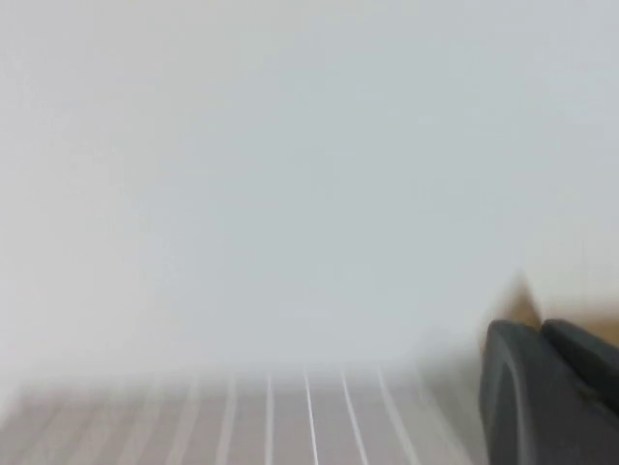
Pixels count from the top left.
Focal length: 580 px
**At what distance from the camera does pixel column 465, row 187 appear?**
56.1 cm

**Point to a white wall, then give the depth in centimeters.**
column 289, row 174, 54.8 cm

